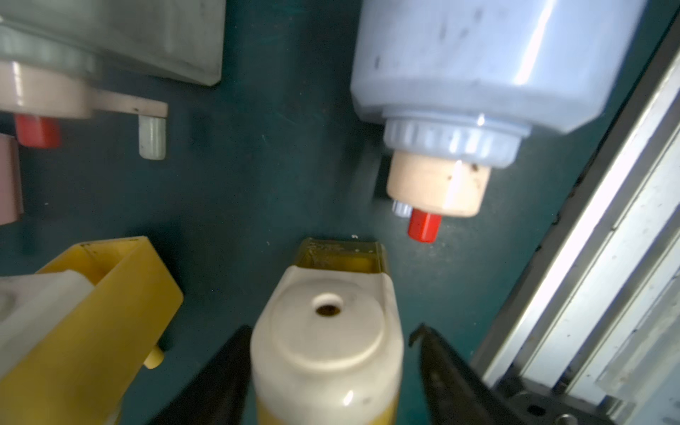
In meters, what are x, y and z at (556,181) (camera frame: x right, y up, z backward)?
(0.115, 0.012, -0.124)

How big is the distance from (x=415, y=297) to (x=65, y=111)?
167 mm

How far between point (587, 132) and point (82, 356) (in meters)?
0.25

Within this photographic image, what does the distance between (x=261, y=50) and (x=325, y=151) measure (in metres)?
0.06

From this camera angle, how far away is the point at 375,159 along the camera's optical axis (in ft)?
0.42

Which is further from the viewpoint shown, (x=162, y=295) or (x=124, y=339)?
(x=162, y=295)

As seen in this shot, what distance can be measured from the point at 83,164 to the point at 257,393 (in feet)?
0.55

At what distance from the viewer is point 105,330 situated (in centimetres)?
10.6

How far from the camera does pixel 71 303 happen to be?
0.10 meters

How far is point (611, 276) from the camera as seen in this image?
0.13m

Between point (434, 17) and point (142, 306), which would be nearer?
point (434, 17)

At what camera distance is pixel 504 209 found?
5.07 inches

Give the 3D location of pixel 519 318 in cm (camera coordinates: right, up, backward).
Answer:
(10.9, -6.3, -14.1)

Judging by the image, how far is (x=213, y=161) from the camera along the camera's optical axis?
0.14 metres

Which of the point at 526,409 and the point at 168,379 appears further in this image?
the point at 168,379

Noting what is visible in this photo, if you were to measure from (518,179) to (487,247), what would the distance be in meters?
0.04

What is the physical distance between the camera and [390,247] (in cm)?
13.7

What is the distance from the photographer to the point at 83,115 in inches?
3.03

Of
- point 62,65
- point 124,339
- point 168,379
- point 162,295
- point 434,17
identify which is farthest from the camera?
point 168,379

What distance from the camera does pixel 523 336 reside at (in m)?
0.14

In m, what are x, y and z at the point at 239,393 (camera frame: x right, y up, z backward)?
(-0.031, -0.057, -0.076)

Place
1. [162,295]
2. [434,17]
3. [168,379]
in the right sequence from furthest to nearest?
[168,379] → [162,295] → [434,17]

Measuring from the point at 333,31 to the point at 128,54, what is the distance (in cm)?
8.4
